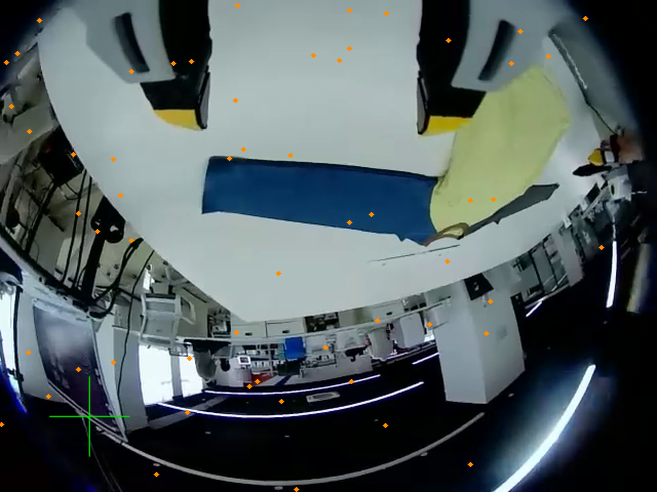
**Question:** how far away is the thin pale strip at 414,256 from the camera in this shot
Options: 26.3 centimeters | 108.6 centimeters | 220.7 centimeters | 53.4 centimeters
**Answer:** 53.4 centimeters

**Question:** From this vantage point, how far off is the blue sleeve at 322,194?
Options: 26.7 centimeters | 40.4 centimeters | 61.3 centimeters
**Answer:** 26.7 centimeters

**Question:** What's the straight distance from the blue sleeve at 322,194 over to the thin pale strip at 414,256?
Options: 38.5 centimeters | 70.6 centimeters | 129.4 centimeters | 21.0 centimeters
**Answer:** 38.5 centimeters

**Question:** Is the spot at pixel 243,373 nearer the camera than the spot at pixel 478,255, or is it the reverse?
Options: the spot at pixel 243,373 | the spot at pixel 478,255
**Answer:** the spot at pixel 478,255

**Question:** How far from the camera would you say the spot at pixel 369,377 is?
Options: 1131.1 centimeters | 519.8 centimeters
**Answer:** 519.8 centimeters

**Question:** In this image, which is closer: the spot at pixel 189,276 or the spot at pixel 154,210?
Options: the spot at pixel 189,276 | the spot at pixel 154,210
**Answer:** the spot at pixel 154,210

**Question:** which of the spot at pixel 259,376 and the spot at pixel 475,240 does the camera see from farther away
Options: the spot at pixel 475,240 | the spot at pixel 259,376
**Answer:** the spot at pixel 259,376

